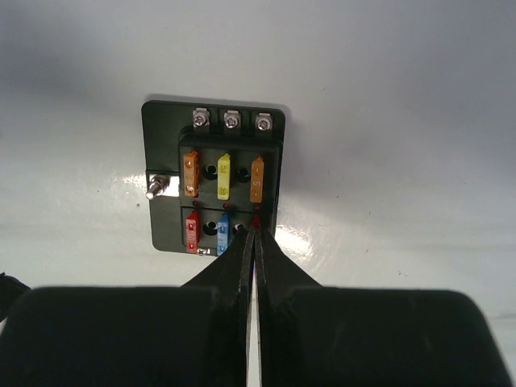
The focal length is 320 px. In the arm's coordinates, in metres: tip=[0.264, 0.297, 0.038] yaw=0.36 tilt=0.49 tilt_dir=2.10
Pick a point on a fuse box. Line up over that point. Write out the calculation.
Fuse box: pixel (214, 155)
Spot straight below the gripper: (250, 223)
Gap right in the image ≈ -0.017 m
Gap up in the image ≈ 0.034 m
Image right, in the arm's axes = (cos(yaw), sin(yaw)) = (cos(0.36), sin(0.36)) = (0.936, 0.352)
Image up, in the arm's axes = (-sin(yaw), cos(yaw)) = (-0.352, 0.936)
Move = gap right × image right + gap up × image up = -0.017 × (0.936, 0.352) + 0.034 × (-0.352, 0.936) = (-0.028, 0.026) m
Goal = tip + move = (0.264, 0.297) + (-0.028, 0.026) = (0.236, 0.323) m
Length of the move = √((-0.028)² + 0.026²) = 0.038 m
Lined up already (within 0.02 m)? 0.038 ≥ 0.02, so no
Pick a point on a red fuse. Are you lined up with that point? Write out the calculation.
Red fuse: pixel (192, 221)
Spot straight below the gripper: (250, 223)
Gap right in the image ≈ -0.029 m
Gap up in the image ≈ 0.002 m
Image right, in the arm's axes = (cos(yaw), sin(yaw)) = (cos(0.36), sin(0.36)) = (0.936, 0.352)
Image up, in the arm's axes = (-sin(yaw), cos(yaw)) = (-0.352, 0.936)
Move = gap right × image right + gap up × image up = -0.029 × (0.936, 0.352) + 0.002 × (-0.352, 0.936) = (-0.028, -0.008) m
Goal = tip + move = (0.264, 0.297) + (-0.028, -0.008) = (0.236, 0.289) m
Length of the move = √((-0.028)² + (-0.008)²) = 0.029 m
Lined up (within 0.02 m)? 0.029 ≥ 0.02, so no
